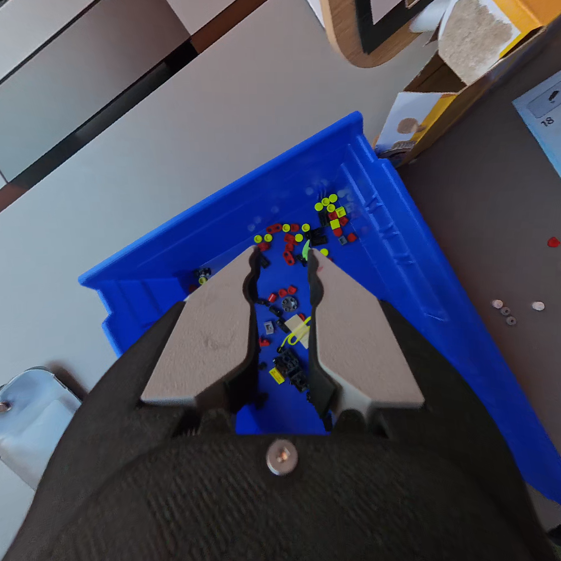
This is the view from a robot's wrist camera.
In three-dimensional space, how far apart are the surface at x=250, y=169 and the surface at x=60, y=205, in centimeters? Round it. Estimated: 21cm.
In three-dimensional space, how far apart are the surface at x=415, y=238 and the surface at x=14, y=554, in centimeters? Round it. Estimated: 19cm.
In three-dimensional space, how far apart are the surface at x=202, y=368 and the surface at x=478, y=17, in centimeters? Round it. Estimated: 19cm.
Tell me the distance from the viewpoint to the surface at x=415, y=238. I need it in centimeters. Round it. Roughly 16cm from the viewpoint.
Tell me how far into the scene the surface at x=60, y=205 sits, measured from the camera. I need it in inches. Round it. About 11in from the camera.
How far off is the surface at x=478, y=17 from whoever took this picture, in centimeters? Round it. The depth is 12cm.
